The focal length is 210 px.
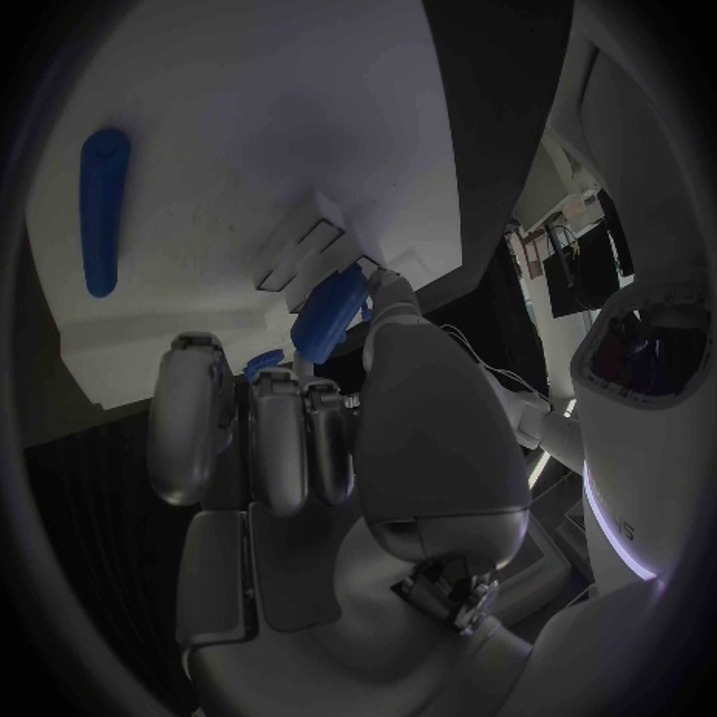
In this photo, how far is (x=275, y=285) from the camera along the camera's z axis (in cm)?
11.8

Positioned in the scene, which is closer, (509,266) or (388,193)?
(388,193)

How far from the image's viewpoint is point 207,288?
10.4 centimetres

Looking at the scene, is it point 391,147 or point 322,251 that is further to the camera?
point 322,251

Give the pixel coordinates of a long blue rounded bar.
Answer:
[101, 210]

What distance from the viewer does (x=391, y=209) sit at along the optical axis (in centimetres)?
11.8

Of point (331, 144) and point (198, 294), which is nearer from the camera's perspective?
point (331, 144)

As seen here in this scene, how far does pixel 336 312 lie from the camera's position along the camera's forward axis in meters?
0.127

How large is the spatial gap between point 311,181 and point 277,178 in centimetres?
1.6

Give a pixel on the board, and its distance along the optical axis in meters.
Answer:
[252,141], 0.050 meters

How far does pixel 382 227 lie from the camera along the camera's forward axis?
134 millimetres

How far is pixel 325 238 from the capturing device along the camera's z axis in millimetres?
99

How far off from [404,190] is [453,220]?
78 millimetres

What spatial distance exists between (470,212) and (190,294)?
22.2 cm

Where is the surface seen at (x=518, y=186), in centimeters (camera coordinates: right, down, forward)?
(14.5, -12.4, 13.0)

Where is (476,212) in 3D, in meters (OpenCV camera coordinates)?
(0.110, -0.108, 0.156)

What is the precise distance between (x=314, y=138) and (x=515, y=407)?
57.7 cm

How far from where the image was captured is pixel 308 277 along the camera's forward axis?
123mm

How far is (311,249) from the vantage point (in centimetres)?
10.2
